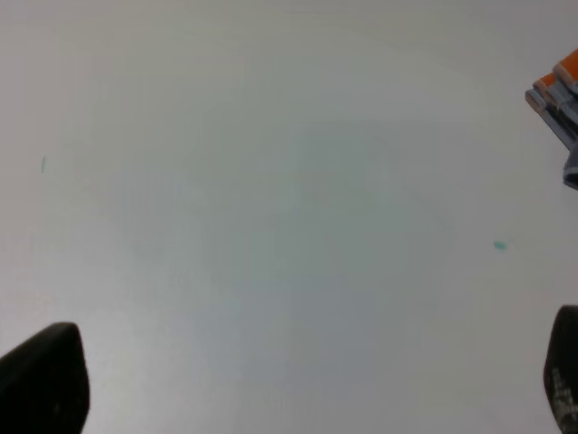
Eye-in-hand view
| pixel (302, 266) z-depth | 37.6 centimeters. |
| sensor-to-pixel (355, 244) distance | 38.6 centimeters. |
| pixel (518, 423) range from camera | 33.2 centimeters. |
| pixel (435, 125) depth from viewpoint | 44.1 centimeters. |
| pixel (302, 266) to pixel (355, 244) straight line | 4.1 centimeters. |
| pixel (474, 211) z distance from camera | 40.4 centimeters. |
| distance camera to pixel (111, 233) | 38.2 centimeters. |
